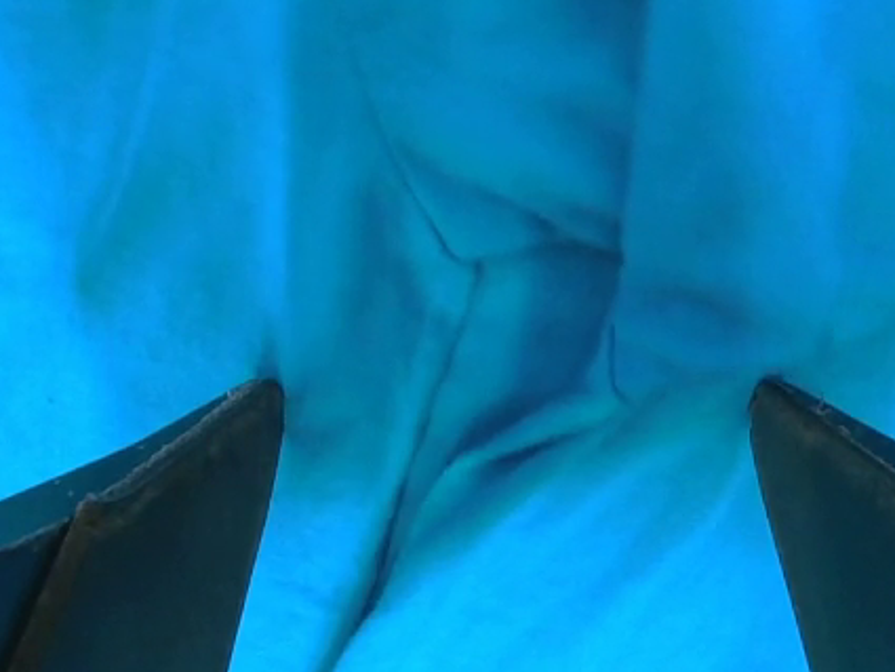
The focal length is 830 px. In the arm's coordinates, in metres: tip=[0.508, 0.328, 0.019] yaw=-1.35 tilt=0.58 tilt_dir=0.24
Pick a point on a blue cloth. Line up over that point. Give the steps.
Blue cloth: pixel (535, 112)
Where the gripper would land: (512, 398)
Offset right in the image ≈ 0.004 m
Offset up in the image ≈ 0.050 m
Image right, in the arm's axes = (cos(yaw), sin(yaw)) = (cos(-1.35), sin(-1.35)) = (0.219, -0.976)
Image up, in the arm's axes = (-sin(yaw), cos(yaw)) = (0.976, 0.219)
Move = offset right × image right + offset up × image up = 0.004 × (0.219, -0.976) + 0.050 × (0.976, 0.219) = (0.050, 0.007) m
Target = tip + move = (0.508, 0.328) + (0.050, 0.007) = (0.558, 0.335) m
Length of the move = √(0.050² + 0.007²) = 0.050 m
Lined up before moving (within 0.02 m)? 0.050 ≥ 0.02, so no
